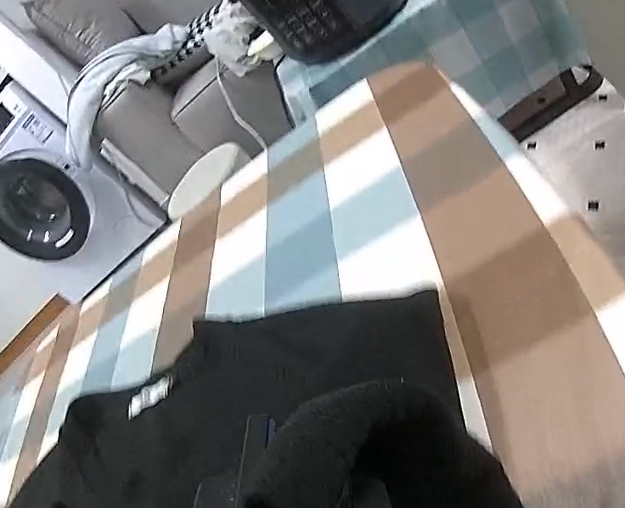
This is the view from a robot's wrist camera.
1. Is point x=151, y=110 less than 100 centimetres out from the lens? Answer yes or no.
no
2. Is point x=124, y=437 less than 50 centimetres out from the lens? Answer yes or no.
yes
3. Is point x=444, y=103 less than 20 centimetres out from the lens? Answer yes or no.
no
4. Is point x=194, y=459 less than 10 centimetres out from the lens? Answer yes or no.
no
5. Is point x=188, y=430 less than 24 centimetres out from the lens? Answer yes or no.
no
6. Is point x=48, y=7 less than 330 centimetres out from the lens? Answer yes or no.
yes
